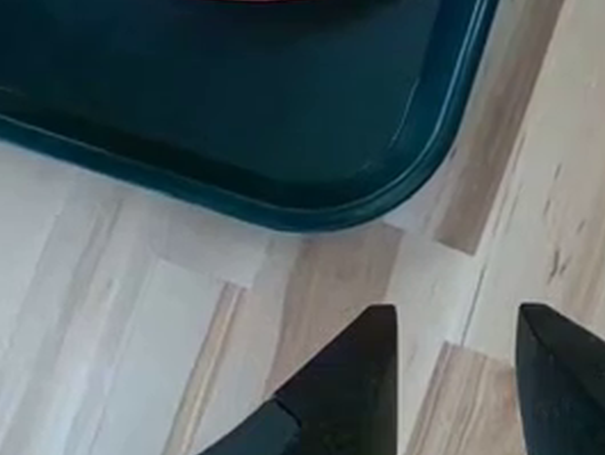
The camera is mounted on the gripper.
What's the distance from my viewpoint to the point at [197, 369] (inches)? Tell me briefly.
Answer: 12.9 inches, roughly.
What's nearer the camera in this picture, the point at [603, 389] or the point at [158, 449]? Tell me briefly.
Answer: I'd say the point at [603, 389].
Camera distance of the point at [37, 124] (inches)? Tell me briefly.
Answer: Estimated at 12.9 inches.
